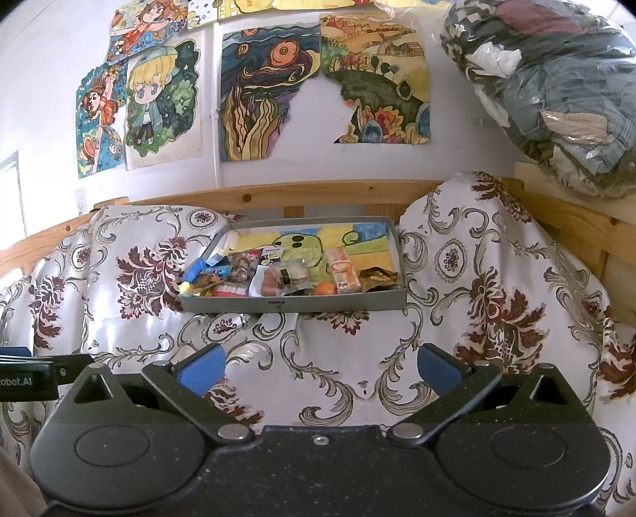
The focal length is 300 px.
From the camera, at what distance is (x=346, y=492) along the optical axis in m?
0.04

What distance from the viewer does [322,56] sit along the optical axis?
1.925ft

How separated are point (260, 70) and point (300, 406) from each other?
0.73 metres

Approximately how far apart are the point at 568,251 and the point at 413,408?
1.348 ft

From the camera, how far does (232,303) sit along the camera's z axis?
1.425 feet

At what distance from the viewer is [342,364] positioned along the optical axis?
1.236 ft

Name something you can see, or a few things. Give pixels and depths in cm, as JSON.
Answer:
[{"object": "shallow grey tray", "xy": [293, 304], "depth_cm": 42.4}, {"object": "wooden rail", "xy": [318, 195], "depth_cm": 65.7}, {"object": "small orange ball", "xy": [324, 288], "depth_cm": 42.0}, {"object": "blue packet", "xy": [208, 275], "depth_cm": 46.9}, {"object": "orange-and-white bar", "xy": [342, 271], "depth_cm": 44.7}, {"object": "gold wrapper", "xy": [378, 276], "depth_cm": 43.7}]

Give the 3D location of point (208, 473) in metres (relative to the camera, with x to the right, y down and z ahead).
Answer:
(-0.020, 0.036, 0.042)

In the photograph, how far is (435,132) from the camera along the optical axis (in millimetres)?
642

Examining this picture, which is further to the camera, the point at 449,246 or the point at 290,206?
the point at 290,206

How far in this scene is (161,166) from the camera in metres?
0.70

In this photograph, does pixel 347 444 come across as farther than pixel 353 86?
No

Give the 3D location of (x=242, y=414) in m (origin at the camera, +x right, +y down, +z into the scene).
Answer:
(-0.091, 0.163, 0.310)

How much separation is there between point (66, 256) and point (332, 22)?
2.660 ft

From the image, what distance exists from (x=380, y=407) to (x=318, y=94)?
67.2 centimetres

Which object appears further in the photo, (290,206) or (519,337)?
(290,206)

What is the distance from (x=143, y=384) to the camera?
72mm

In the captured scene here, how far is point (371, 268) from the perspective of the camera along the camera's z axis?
1.506ft
